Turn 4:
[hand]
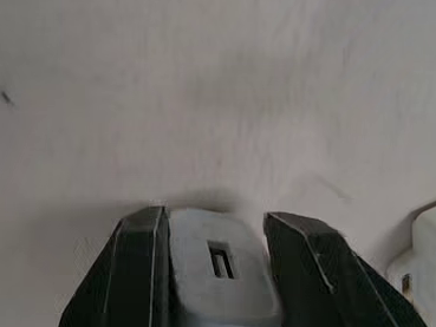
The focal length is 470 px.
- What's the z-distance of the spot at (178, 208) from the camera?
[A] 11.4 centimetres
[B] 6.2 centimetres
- A
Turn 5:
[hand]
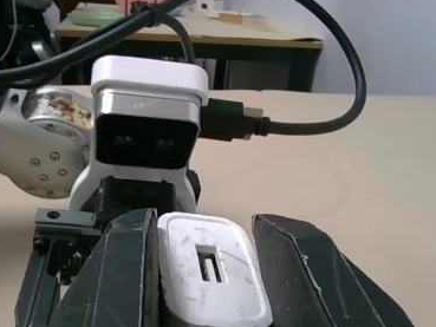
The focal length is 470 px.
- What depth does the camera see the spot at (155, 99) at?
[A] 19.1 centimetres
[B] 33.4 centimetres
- A
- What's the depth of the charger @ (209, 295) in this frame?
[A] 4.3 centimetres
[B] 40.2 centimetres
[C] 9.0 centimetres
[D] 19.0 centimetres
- C
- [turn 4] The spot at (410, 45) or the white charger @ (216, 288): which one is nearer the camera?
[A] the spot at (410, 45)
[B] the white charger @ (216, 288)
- B
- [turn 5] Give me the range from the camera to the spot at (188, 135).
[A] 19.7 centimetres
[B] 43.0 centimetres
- A
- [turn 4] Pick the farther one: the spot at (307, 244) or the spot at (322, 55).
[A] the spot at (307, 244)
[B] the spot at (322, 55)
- B
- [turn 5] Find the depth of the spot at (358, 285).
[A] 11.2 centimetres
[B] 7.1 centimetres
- B
